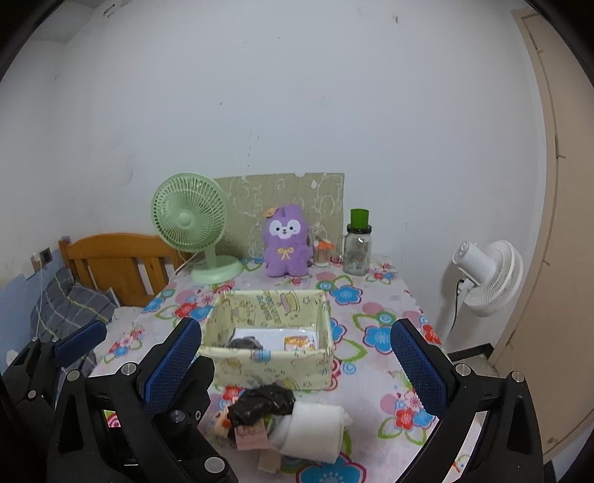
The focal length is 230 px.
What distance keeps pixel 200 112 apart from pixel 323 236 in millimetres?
597

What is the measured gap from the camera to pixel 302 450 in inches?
7.89

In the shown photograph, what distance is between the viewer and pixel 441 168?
0.63 meters

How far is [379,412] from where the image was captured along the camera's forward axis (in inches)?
10.29

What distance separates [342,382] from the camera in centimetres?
32.4

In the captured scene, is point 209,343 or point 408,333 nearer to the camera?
point 408,333

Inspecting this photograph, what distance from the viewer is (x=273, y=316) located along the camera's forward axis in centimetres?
42.4

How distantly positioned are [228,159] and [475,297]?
0.95 m

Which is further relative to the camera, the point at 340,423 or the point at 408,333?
the point at 340,423

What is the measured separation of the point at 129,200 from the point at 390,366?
100.0 centimetres

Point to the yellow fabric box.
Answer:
(267,346)

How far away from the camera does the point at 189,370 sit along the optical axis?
92 mm

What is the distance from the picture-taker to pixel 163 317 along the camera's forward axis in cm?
48.6

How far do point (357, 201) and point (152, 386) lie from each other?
72.7 cm

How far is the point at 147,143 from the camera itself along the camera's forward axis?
63.7cm

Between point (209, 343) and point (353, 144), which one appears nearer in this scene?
point (209, 343)

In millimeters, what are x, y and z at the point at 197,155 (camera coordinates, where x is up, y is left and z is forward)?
(329, 324, 662)

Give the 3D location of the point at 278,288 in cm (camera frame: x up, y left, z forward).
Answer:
(-9.1, 4.6, 60.8)
